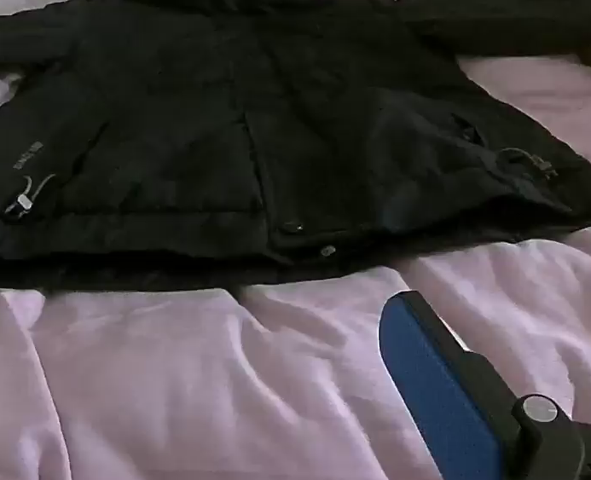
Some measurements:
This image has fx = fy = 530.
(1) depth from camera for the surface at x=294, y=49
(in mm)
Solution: Roughly 624 millimeters.
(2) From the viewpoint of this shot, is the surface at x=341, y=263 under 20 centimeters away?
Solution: no
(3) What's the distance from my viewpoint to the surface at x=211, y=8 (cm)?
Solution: About 70.8 centimeters.
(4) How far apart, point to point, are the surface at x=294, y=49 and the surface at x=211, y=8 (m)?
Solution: It's about 0.179 meters.
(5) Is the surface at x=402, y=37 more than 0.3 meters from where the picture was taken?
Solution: yes
